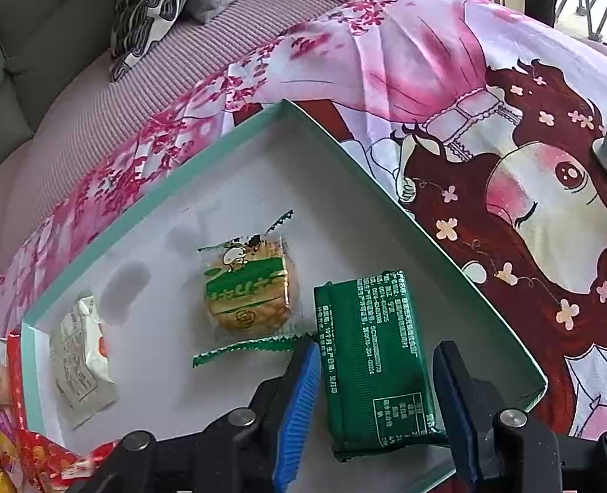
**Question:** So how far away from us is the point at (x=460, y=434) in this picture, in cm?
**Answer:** 7.3

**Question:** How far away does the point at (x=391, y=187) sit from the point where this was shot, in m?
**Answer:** 0.204

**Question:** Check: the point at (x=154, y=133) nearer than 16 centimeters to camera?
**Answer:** no

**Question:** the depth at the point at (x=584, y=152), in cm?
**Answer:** 16.7

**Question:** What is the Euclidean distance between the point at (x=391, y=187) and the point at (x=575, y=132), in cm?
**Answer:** 13.0

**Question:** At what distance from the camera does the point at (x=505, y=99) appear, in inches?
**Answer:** 8.0

